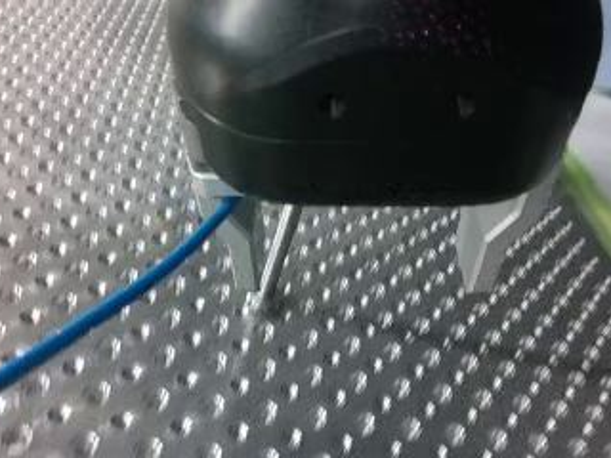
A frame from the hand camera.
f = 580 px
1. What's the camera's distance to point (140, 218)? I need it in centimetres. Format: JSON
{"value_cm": 28.6}
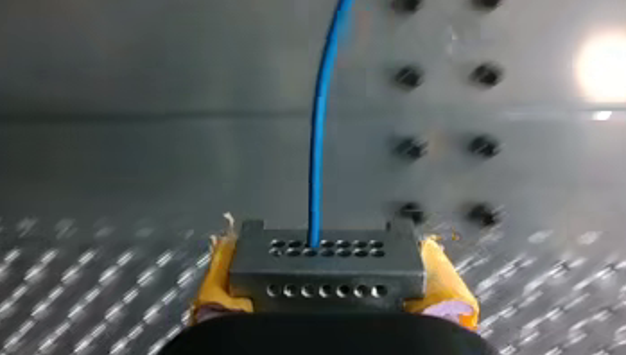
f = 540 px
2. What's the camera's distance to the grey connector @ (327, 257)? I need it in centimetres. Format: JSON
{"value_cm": 12.3}
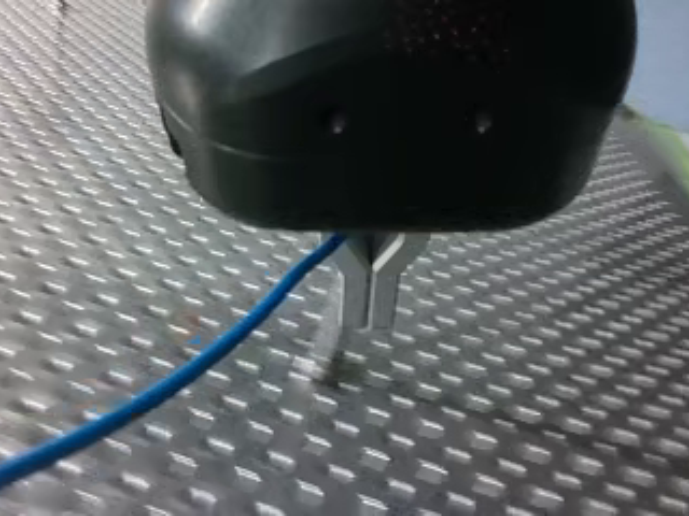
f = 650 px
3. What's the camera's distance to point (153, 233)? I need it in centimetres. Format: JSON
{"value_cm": 30.0}
